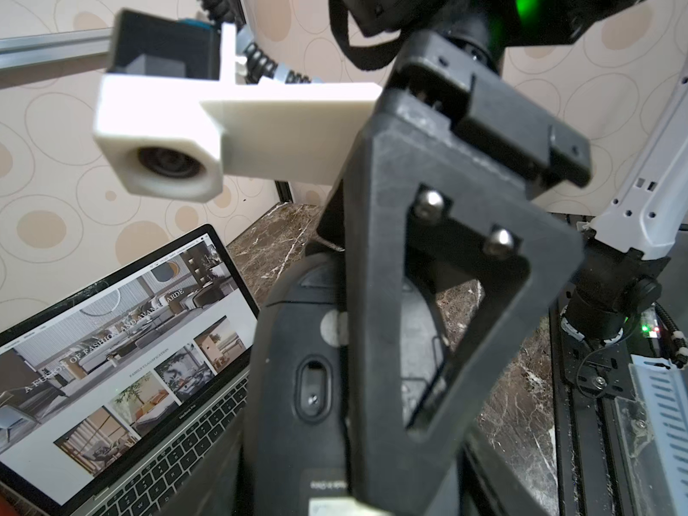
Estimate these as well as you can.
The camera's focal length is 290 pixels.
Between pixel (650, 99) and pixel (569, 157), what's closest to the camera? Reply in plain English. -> Pixel (569, 157), I think.
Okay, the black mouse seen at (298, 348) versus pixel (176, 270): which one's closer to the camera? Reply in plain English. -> The black mouse seen at (298, 348), it seems.
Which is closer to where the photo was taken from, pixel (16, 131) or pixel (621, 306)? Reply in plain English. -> Pixel (621, 306) is closer to the camera.
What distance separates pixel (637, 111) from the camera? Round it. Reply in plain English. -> Looks like 49 cm.
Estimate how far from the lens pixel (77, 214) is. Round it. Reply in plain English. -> 52 cm or so.
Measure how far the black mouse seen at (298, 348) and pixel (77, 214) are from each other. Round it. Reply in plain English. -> Approximately 64 cm.
